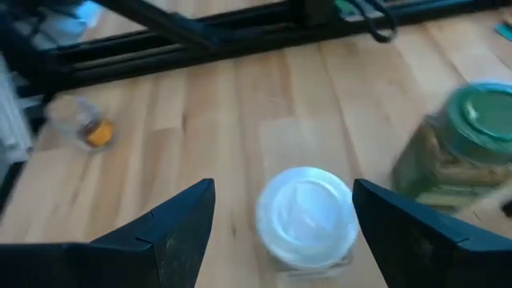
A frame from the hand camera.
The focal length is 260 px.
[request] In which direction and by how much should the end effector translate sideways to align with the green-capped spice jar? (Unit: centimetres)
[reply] 9.1 cm to the right
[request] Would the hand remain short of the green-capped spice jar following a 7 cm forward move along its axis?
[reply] no
